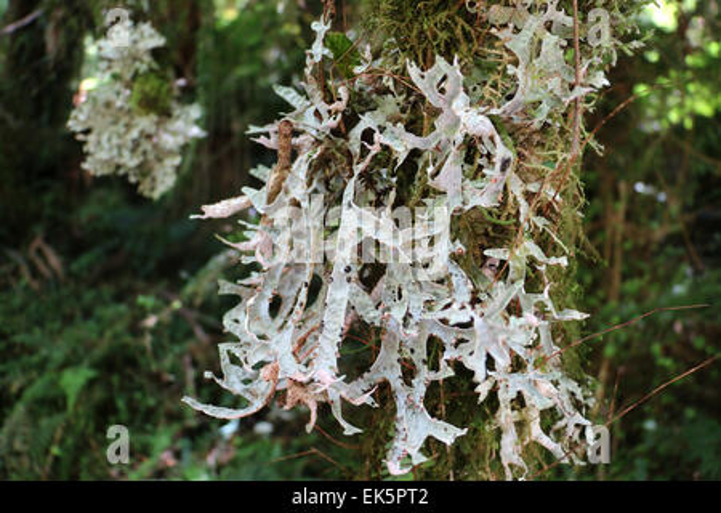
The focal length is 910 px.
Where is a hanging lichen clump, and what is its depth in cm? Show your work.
Position in the image: (133, 113)
Opposite edges: (122, 21), (145, 194)
Apparent size = √((145 − 122)² + (194 − 21)²) = 175 px
Real size ≈ 15.6 cm
Depth = focal length × real size ÷ apparent size = 910 × 15.6 ÷ 175 = 81.1 cm
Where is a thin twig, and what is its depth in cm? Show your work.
Position in the image: (620, 326)
Opposite edges: (543, 358), (710, 305)
Apparent size = √((710 − 543)² + (358 − 305)²) = 175 px
Real size ≈ 9.8 cm
Depth = focal length × real size ÷ apparent size = 910 × 9.8 ÷ 175 = 51.0 cm
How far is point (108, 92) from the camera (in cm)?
80.3
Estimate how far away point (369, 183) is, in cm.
50.1
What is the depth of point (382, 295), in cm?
48.1
